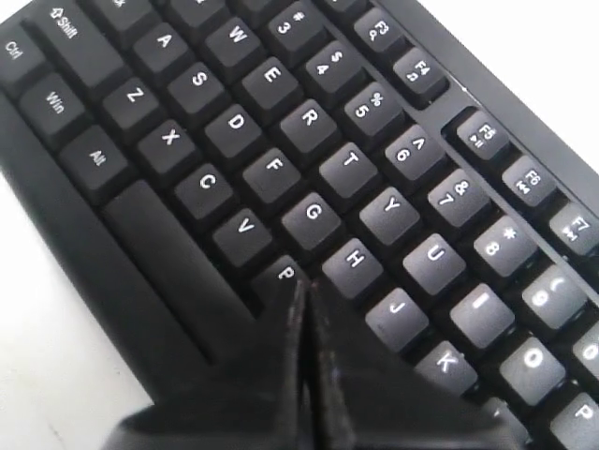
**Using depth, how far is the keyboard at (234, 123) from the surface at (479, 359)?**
About 10.1 cm

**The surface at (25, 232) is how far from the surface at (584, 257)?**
About 17.9 cm

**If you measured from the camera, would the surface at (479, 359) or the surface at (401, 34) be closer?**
The surface at (479, 359)

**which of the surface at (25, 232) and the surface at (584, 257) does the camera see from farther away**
The surface at (25, 232)

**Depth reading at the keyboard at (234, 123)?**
About 14.7 cm

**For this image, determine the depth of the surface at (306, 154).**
About 14.5 cm

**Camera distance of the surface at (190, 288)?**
About 13.9 cm

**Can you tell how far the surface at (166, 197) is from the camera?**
About 14.6 cm

